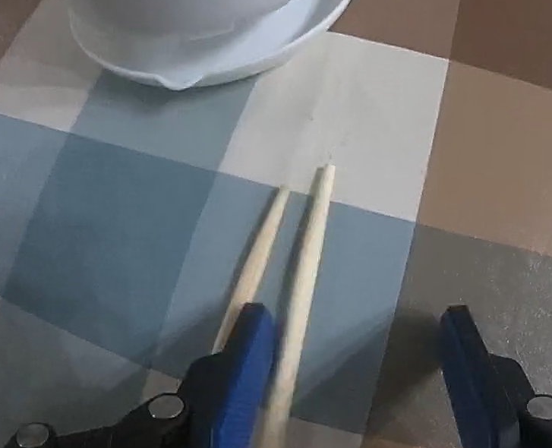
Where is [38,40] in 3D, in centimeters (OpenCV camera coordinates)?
(-11.0, -7.8, 17.9)

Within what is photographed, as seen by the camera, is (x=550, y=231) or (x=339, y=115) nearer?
(x=550, y=231)

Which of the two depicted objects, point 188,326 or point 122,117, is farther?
point 122,117

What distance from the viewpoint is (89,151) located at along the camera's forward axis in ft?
0.512

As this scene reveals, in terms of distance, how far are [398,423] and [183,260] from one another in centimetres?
7.7

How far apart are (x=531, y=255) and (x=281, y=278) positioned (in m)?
0.076

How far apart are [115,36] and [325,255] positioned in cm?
9.4

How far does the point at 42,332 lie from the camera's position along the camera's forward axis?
5.40 inches

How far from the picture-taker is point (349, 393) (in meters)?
0.122

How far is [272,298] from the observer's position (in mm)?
132

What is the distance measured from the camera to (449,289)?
5.00 inches

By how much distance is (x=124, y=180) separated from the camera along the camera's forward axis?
0.150 m

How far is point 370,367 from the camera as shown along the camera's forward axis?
12.3 cm

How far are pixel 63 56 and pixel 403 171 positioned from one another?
14.5cm

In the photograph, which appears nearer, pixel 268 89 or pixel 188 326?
pixel 188 326

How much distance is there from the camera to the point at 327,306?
5.11 inches

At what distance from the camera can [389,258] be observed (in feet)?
0.434

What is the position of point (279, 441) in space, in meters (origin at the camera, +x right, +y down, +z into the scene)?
(-0.001, 0.060, 0.119)

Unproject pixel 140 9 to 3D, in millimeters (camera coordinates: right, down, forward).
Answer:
(-40, -59, 118)

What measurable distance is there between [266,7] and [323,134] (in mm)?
44

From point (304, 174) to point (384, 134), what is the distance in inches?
1.15
